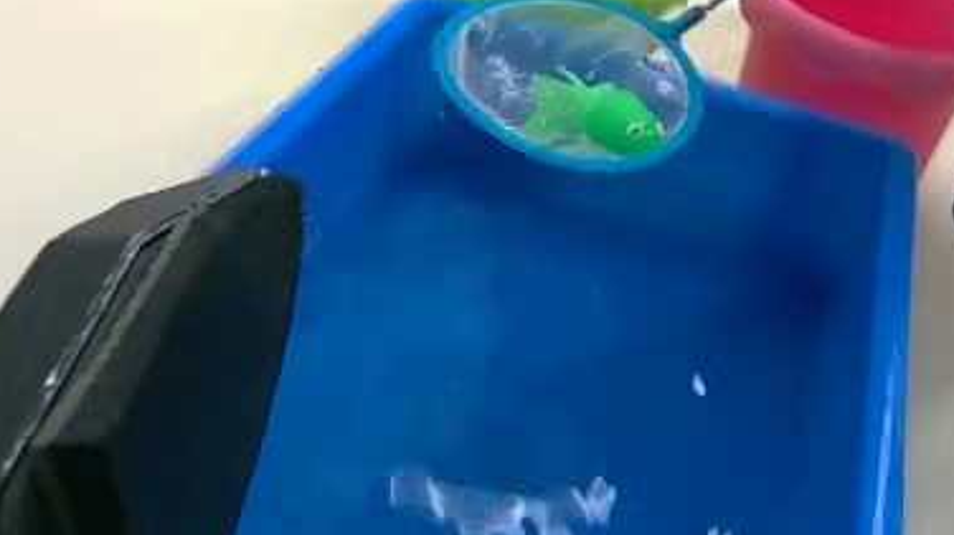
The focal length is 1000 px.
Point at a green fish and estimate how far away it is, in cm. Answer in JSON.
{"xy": [602, 115], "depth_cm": 28.8}
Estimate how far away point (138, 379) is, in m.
0.062
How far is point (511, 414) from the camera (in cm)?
30.3
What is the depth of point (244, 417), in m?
0.082
